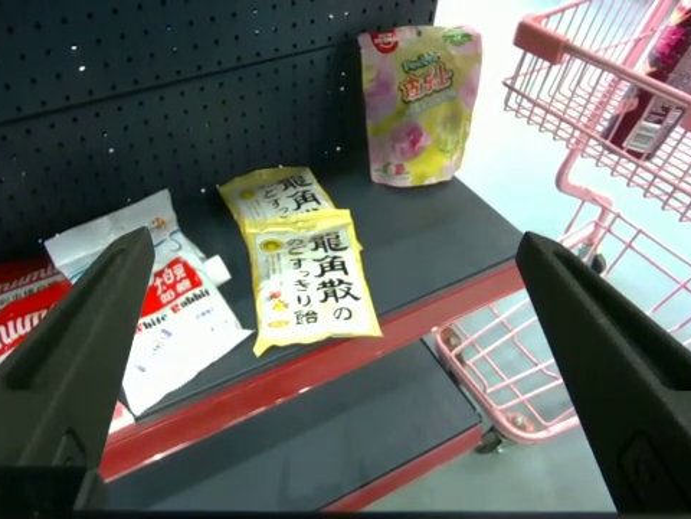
Input: Let's figure out how wide the bags is. (Unit: cm) Roughly is fine. Just the number.
Output: 12
Input: What distance is the bags from the camera at? (Unit: cm) Roughly is fine. Just the number.
Output: 54
